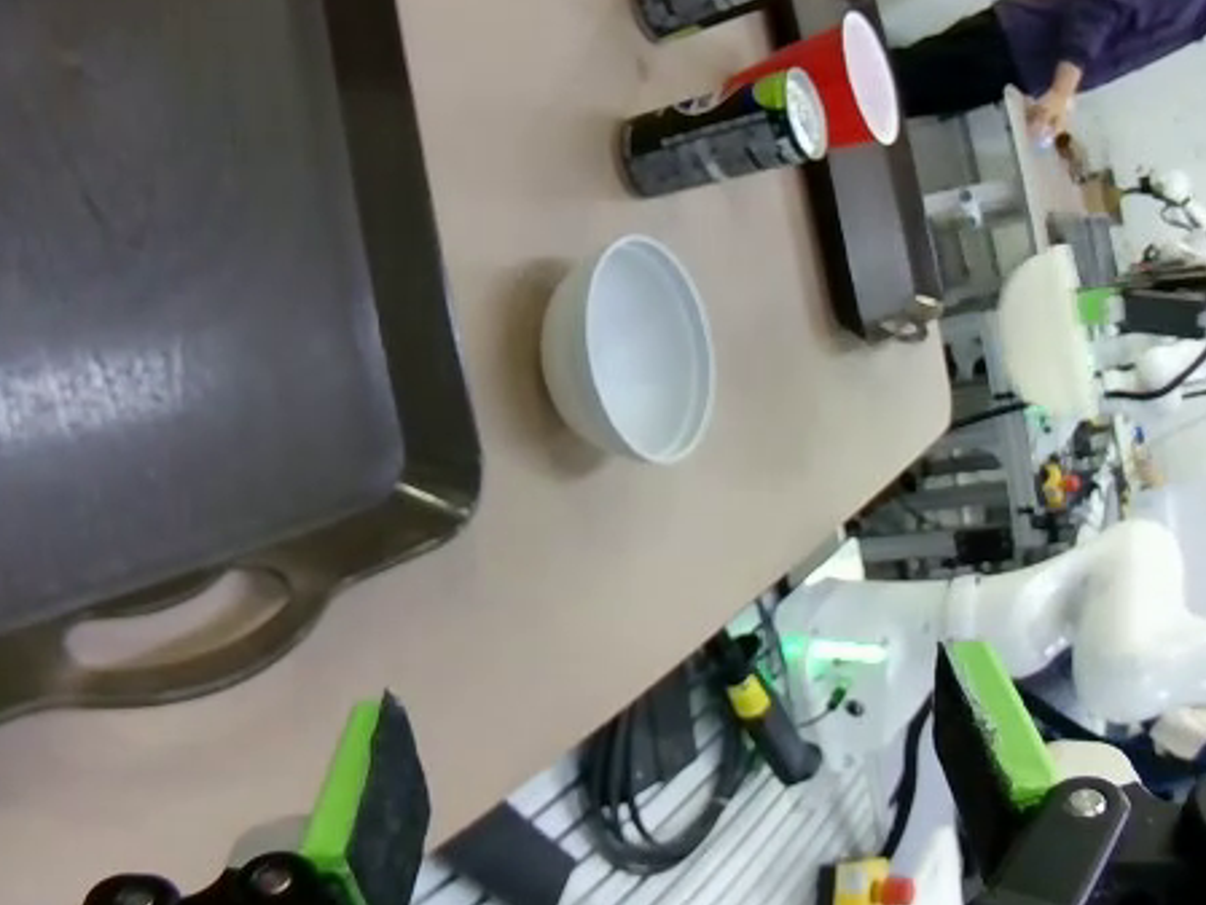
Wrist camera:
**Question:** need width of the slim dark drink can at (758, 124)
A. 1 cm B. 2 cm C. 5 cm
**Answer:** C. 5 cm

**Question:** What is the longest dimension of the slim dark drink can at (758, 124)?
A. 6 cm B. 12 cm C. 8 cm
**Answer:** B. 12 cm

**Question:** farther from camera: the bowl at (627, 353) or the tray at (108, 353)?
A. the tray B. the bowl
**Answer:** B. the bowl

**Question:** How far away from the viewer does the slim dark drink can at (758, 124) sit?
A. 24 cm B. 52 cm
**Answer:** B. 52 cm

